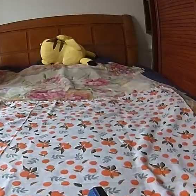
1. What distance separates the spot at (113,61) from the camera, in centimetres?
199.7cm
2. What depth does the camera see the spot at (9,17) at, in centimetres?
196.0cm
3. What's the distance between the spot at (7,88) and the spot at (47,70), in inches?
15.5in
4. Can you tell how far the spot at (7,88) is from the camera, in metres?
1.389m
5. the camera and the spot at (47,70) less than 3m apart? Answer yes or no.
Yes
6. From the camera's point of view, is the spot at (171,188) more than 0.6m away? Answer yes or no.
No
